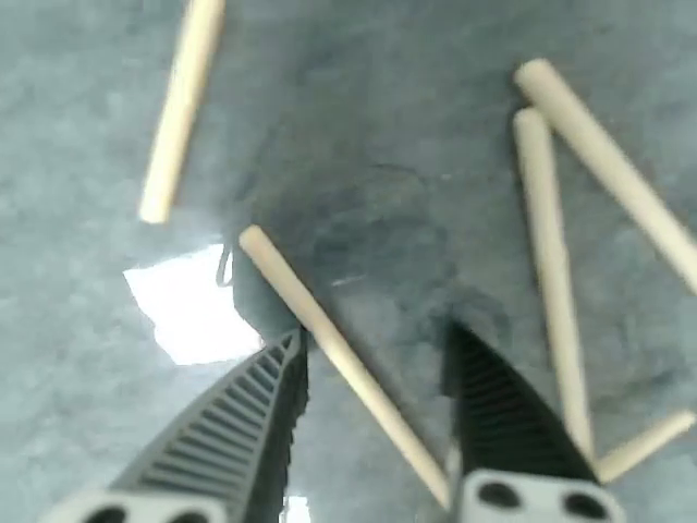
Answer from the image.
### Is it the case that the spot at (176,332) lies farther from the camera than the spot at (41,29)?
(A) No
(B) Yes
(B)

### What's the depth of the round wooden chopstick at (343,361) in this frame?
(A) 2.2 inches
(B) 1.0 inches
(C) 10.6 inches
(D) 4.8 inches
(D)

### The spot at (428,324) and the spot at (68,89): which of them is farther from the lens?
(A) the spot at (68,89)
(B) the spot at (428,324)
(B)

